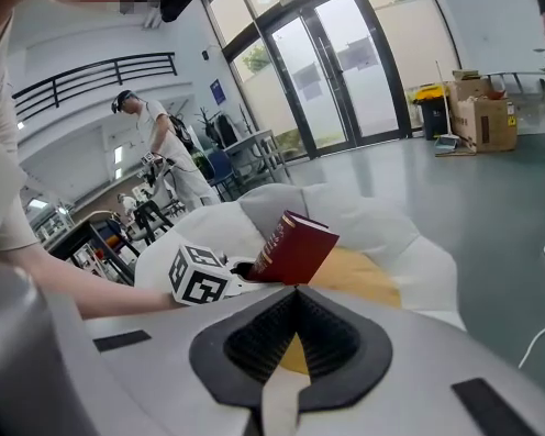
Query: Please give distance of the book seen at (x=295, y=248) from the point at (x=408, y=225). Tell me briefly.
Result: Straight line: 0.38 m.
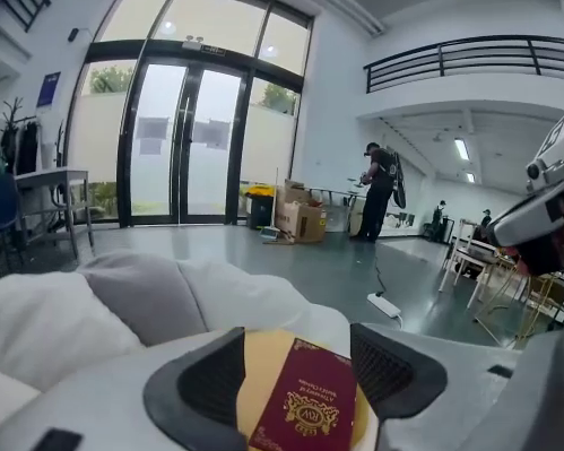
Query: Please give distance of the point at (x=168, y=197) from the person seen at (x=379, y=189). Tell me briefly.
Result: Straight line: 3.19 m.
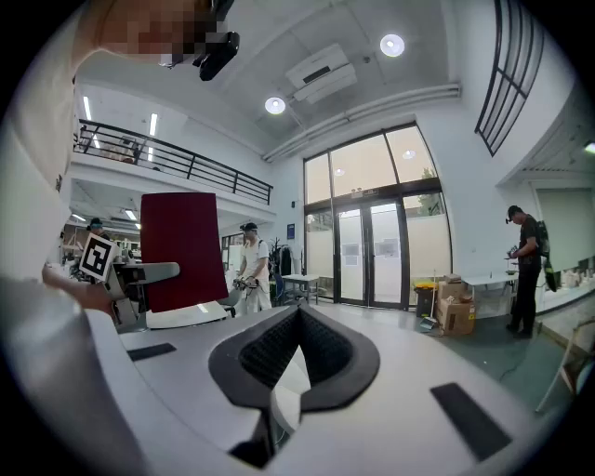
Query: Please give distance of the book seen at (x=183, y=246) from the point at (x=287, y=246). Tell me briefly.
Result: Straight line: 3.78 m.
